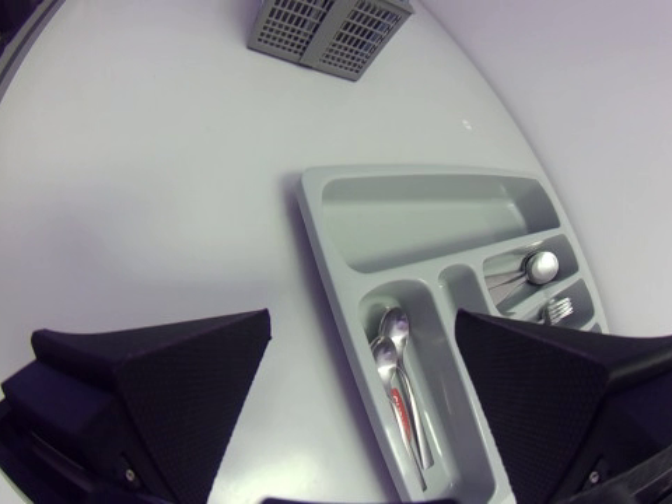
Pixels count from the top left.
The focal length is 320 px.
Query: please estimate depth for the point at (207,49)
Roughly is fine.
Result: About 26 cm.
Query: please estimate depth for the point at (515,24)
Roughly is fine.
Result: About 55 cm.
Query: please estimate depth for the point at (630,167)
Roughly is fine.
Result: About 41 cm.
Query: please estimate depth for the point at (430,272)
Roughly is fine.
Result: About 22 cm.
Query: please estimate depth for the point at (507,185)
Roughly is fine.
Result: About 35 cm.
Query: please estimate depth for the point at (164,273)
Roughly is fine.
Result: About 17 cm.
